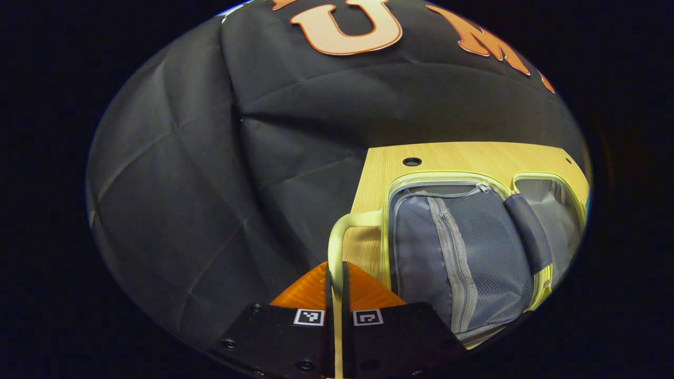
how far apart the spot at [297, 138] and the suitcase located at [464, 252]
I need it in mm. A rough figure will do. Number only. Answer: 589
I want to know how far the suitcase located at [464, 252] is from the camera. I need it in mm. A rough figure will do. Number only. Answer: 163
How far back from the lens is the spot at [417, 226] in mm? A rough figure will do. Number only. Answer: 229
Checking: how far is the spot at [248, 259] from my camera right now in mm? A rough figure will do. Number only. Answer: 556
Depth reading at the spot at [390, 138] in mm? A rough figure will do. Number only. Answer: 540
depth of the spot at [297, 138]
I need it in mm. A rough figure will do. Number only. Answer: 558
